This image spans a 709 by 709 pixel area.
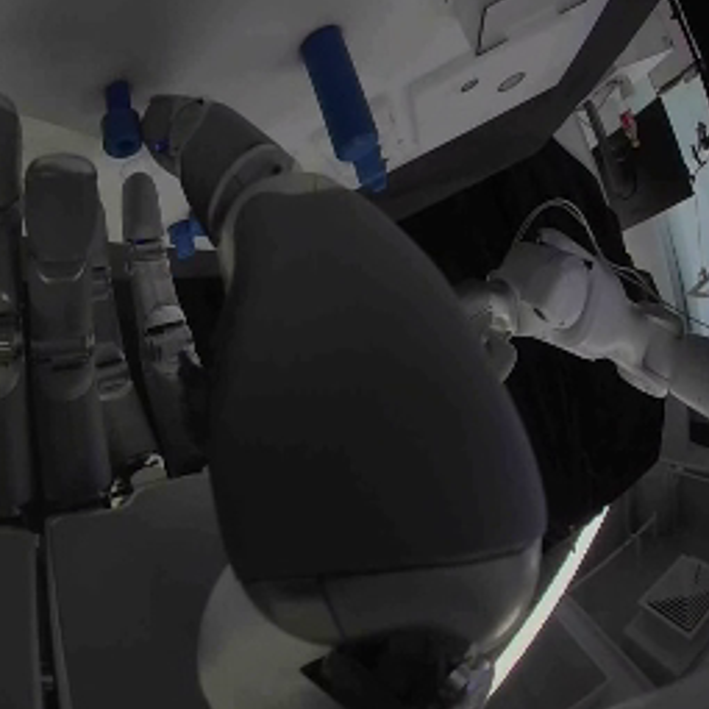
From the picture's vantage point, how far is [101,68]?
0.076 m

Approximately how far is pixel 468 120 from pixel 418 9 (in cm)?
18.7

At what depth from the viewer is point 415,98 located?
0.708 feet

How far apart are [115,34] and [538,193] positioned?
5.095 feet

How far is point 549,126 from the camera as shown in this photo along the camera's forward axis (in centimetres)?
52.0

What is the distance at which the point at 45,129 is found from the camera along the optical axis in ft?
0.276

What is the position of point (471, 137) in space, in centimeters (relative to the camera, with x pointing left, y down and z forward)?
(-14.0, -18.3, 39.1)

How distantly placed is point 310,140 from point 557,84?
0.967 ft

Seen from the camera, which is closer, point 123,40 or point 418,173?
point 123,40

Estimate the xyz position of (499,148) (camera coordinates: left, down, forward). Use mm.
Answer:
(-226, -226, 514)

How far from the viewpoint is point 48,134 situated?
0.288 feet

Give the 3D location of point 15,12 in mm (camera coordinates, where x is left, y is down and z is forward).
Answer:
(74, -61, 44)

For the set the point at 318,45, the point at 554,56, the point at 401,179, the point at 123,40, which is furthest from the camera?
the point at 401,179

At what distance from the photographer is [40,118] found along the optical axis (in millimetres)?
78

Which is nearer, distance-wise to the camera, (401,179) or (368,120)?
(368,120)

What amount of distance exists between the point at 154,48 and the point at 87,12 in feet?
0.083

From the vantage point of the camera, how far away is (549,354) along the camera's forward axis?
53.25 inches

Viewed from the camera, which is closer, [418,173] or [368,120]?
[368,120]

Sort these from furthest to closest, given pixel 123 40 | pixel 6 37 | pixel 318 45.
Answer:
pixel 318 45, pixel 123 40, pixel 6 37

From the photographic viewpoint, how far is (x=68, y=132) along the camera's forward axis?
92mm

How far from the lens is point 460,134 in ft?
1.129

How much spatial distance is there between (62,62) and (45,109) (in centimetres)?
2.0

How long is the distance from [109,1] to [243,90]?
0.220 ft
